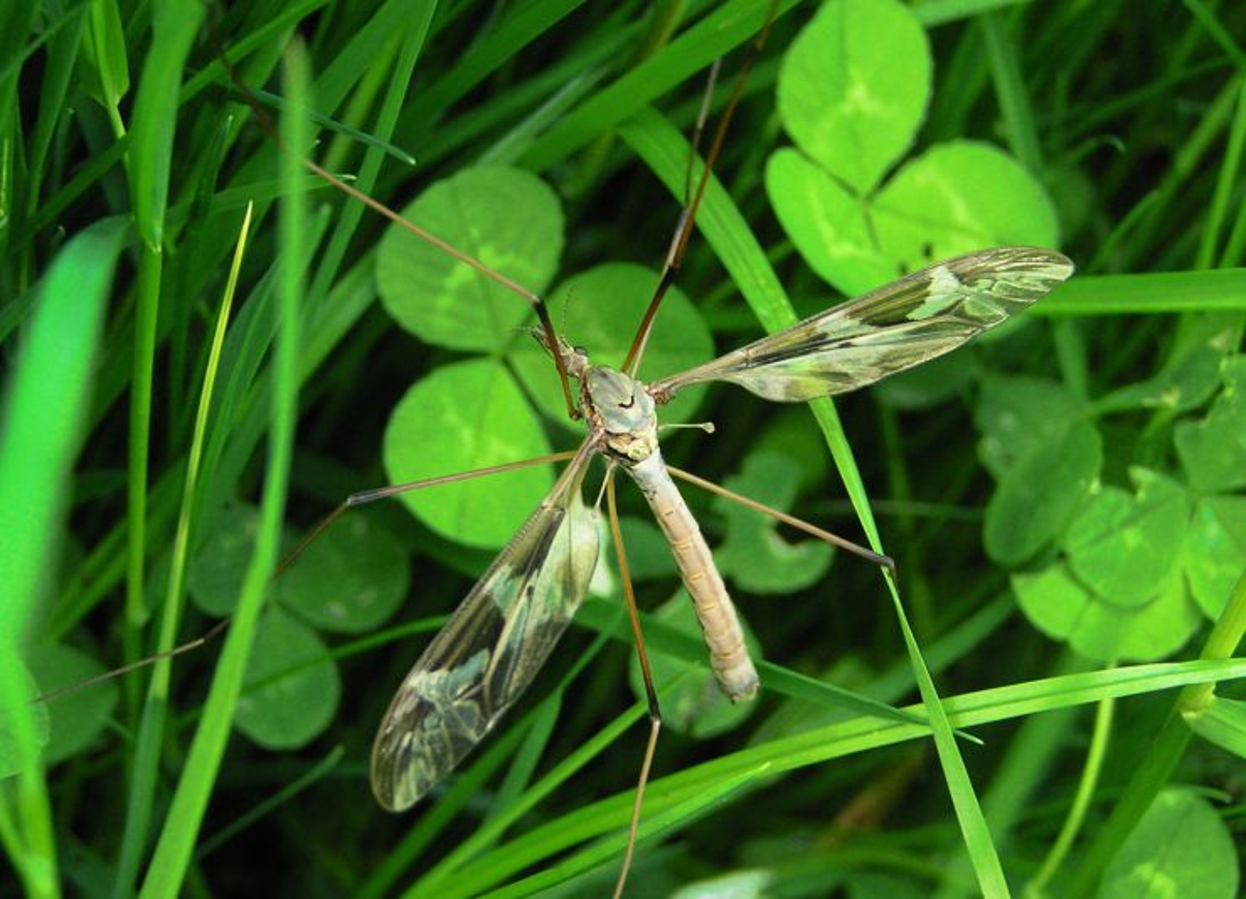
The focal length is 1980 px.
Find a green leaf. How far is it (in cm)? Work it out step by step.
Pixel: (613, 330)
Opposite edges: (516, 347), (708, 330)
Span in pixels = √((708 - 516)² + (347 - 330)²) = 193 px
Physical span ≈ 1.3 cm
Depth = focal length × physical span / span in pixels = 1980 × 1.3 / 193 = 13.3 cm
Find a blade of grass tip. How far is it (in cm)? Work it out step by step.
Pixel: (170, 610)
Opposite edges: (125, 893), (246, 211)
Span in pixels = √((246 - 125)² + (893 - 211)²) = 693 px
Physical span ≈ 4.0 cm
Depth = focal length × physical span / span in pixels = 1980 × 4.0 / 693 = 11.4 cm
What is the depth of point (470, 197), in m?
0.134
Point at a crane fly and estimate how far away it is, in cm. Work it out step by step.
Pixel: (630, 445)
Opposite edges: (372, 748), (1034, 248)
Span in pixels = √((1034 - 372)² + (748 - 248)²) = 830 px
Physical span ≈ 5.4 cm
Depth = focal length × physical span / span in pixels = 1980 × 5.4 / 830 = 12.9 cm
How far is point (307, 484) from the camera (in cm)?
14.4
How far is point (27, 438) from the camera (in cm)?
8.6
